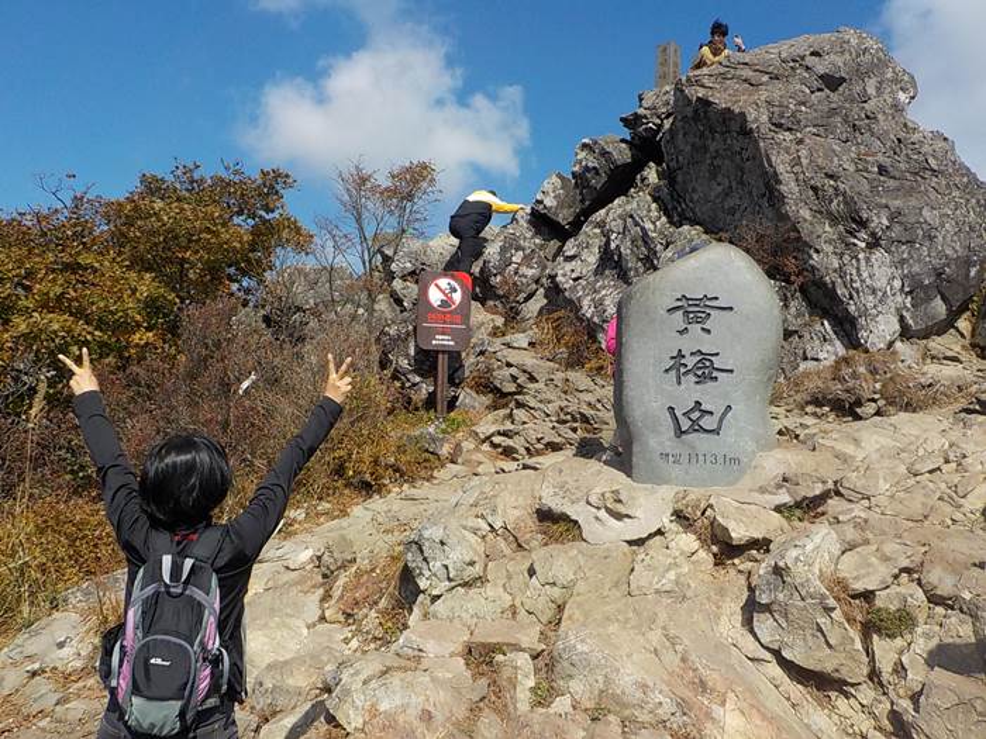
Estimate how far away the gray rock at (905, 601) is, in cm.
391.0
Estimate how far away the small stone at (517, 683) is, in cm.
370.9
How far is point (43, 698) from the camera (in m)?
4.688
